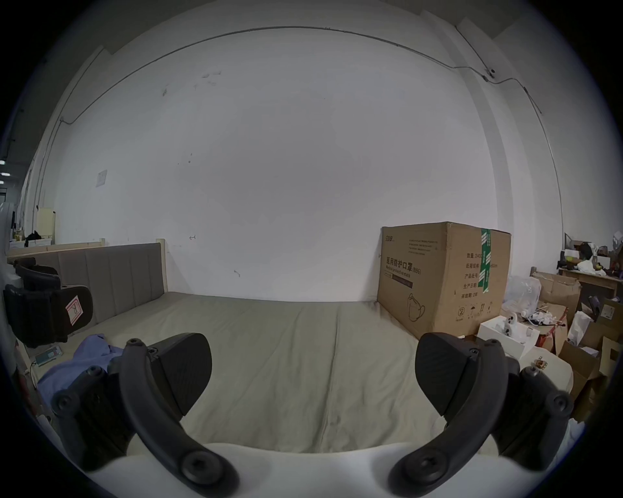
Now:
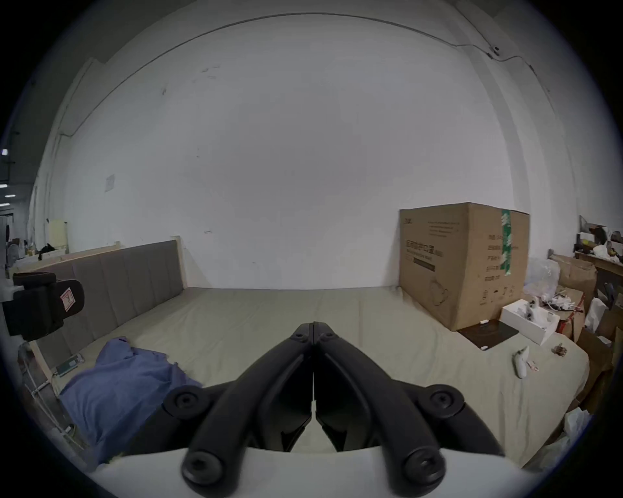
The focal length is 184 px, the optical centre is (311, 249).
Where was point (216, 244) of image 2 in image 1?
[199, 250]
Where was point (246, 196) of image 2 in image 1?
[232, 205]
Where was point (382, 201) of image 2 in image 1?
[365, 217]
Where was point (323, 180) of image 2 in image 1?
[308, 195]
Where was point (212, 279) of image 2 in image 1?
[193, 285]
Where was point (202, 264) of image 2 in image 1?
[184, 269]
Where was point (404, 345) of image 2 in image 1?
[378, 359]
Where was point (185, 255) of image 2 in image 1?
[168, 259]
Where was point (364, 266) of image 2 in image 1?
[343, 281]
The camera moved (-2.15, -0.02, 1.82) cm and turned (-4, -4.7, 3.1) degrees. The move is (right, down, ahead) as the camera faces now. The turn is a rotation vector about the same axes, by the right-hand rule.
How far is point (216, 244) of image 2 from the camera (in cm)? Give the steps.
Match in image 1: (199, 250)
Lens distortion: too large to triangulate
Depth ~ 112.3 cm
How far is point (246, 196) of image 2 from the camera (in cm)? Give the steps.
Match in image 1: (232, 205)
Lens distortion: too large to triangulate
Depth ~ 107.7 cm
